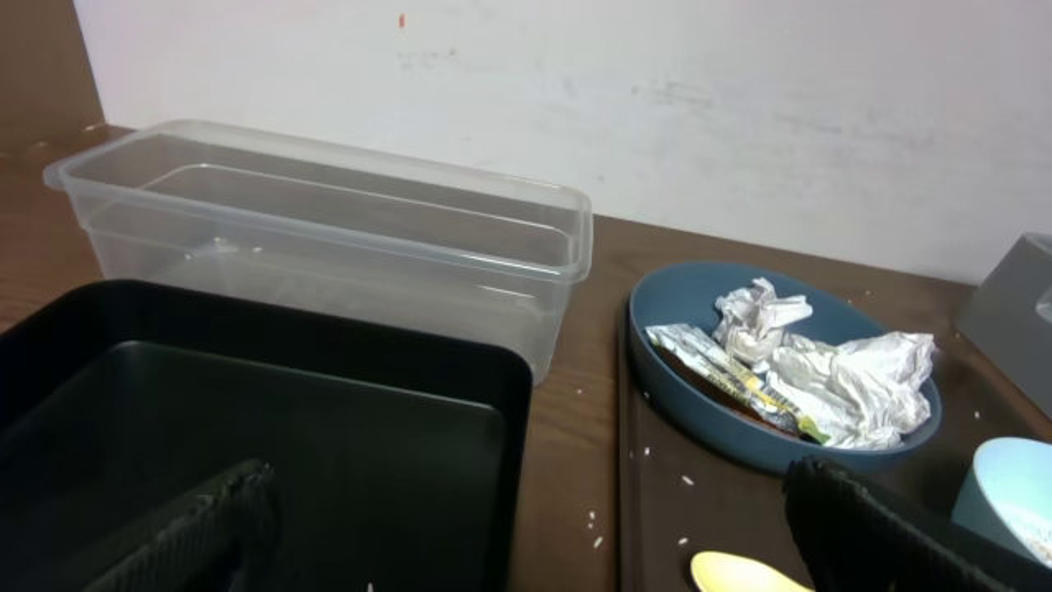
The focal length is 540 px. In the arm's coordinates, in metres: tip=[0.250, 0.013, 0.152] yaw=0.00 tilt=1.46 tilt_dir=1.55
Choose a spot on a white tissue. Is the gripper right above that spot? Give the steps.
White tissue: at (758, 313)
Spot straight below the gripper: below the image
Error right in the image ≈ 0.182 m
Error up in the image ≈ 0.250 m
Image right, in the arm's axes = (cos(yaw), sin(yaw)) = (cos(0.00), sin(0.00)) = (1.000, 0.000)
Image up, in the arm's axes = (-sin(yaw), cos(yaw)) = (0.000, 1.000)
Move = error right × image right + error up × image up = 0.182 × (1.000, 0.000) + 0.250 × (0.000, 1.000) = (0.182, 0.250) m
New position = tip + move = (0.250, 0.013) + (0.182, 0.250) = (0.432, 0.263) m
Length of the move = √(0.182² + 0.250²) = 0.309 m
Lined up (within 0.02 m)? 0.309 ≥ 0.02, so no
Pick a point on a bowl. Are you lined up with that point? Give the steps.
Bowl: at (678, 293)
Spot straight below the gripper: below the image
Error right in the image ≈ 0.143 m
Error up in the image ≈ 0.303 m
Image right, in the arm's axes = (cos(yaw), sin(yaw)) = (cos(0.00), sin(0.00)) = (1.000, 0.000)
Image up, in the arm's axes = (-sin(yaw), cos(yaw)) = (0.000, 1.000)
Move = error right × image right + error up × image up = 0.143 × (1.000, 0.000) + 0.303 × (0.000, 1.000) = (0.143, 0.303) m
New position = tip + move = (0.250, 0.013) + (0.143, 0.303) = (0.393, 0.316) m
Length of the move = √(0.143² + 0.303²) = 0.335 m
Lined up (within 0.02 m)? 0.335 ≥ 0.02, so no
